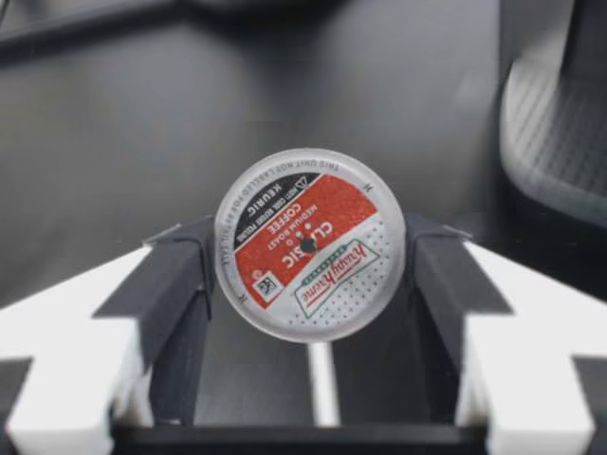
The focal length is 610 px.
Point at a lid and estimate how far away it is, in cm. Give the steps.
Position in the image: (310, 223)
Edges: (310, 149), (310, 341)
Apparent size = 341 - 149 = 192 px
Physical size: about 3.9 cm
Distance from the camera = focal length * physical size / apparent size = 610 * 3.9 / 192 = 12.4 cm
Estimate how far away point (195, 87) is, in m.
0.554
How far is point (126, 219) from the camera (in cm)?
47.3
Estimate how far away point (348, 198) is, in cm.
12.1
